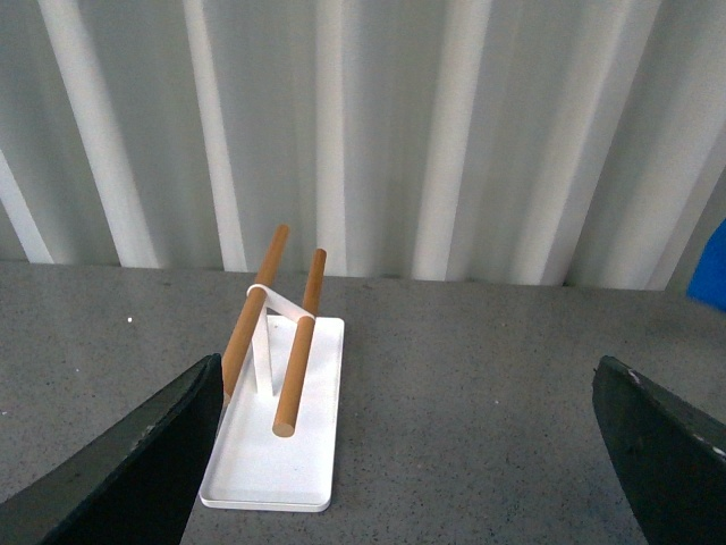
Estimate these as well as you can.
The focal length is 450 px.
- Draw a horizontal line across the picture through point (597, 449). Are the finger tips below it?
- no
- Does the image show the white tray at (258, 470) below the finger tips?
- yes
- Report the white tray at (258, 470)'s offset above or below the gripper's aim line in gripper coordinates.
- down 274 millimeters
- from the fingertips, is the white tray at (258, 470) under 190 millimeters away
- no
